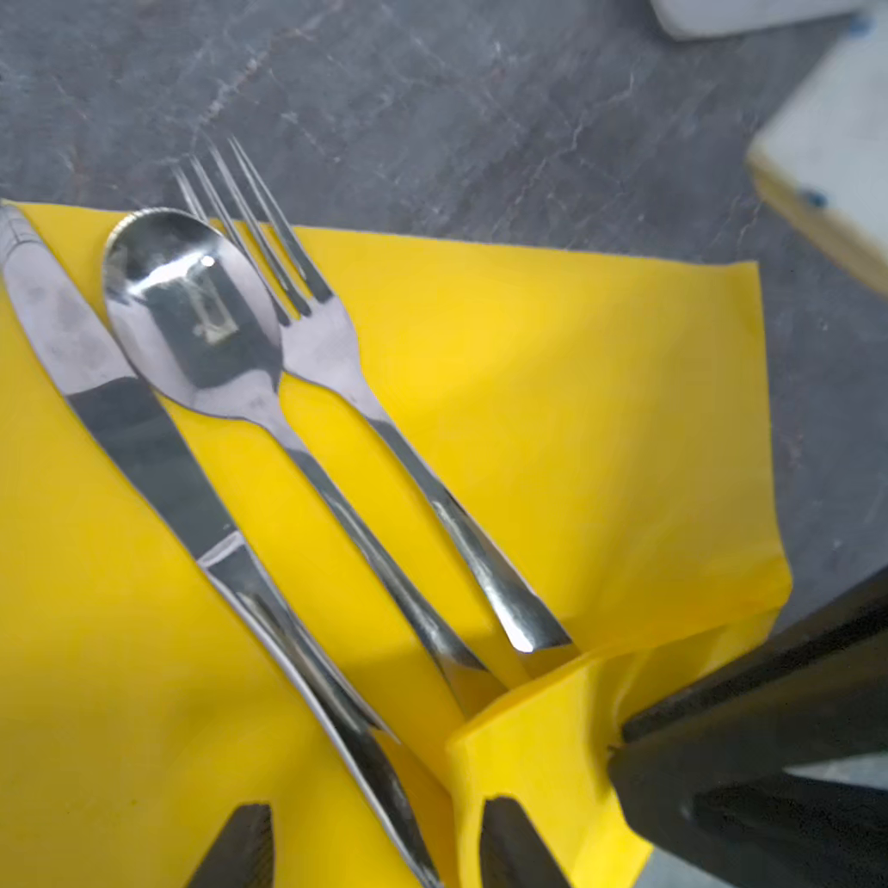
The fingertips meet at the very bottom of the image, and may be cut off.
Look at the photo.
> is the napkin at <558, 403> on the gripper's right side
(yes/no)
Yes
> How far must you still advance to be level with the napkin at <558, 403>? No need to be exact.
Around 9 cm
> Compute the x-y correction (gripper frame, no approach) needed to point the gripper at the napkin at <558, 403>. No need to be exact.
5 cm right, then 4 cm up
